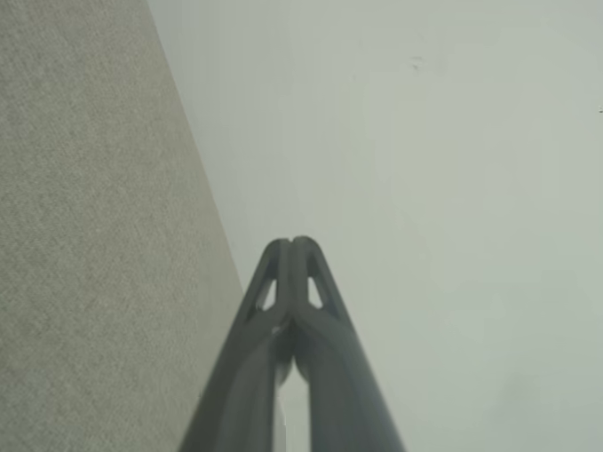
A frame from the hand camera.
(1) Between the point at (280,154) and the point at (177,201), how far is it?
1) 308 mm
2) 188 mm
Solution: 1)
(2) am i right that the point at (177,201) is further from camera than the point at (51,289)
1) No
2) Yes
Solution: 2)
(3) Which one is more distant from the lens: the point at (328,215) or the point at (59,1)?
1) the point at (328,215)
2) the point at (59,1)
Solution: 1)
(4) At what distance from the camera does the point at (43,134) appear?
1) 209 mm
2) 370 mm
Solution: 1)
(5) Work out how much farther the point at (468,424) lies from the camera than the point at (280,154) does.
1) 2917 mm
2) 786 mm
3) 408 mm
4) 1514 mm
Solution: 3)
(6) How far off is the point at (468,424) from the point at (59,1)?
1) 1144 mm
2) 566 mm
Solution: 1)
